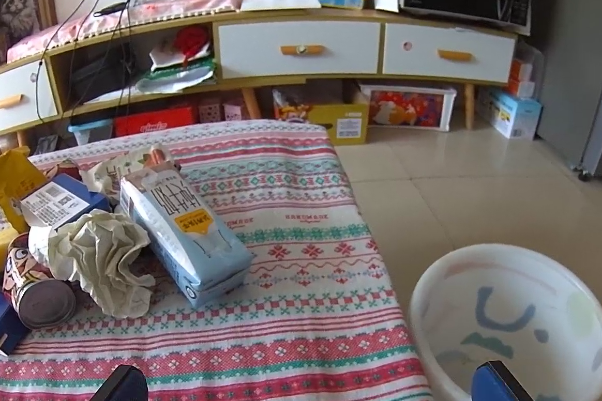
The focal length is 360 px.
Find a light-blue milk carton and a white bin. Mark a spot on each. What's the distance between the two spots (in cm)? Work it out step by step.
Light-blue milk carton: at (206, 259), depth: about 24.2 cm
White bin: at (508, 304), depth: about 35.4 cm
Gap across the image: about 29.5 cm
Depth gap = 35.4 - 24.2 = 11.2 cm
Distance = sqrt(gap across the image^2 + depth gap^2) = sqrt(29.5^2 + 11.2^2) = 31.6 cm
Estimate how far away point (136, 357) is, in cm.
23.4
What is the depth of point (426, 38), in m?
1.00
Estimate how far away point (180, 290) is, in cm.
28.1
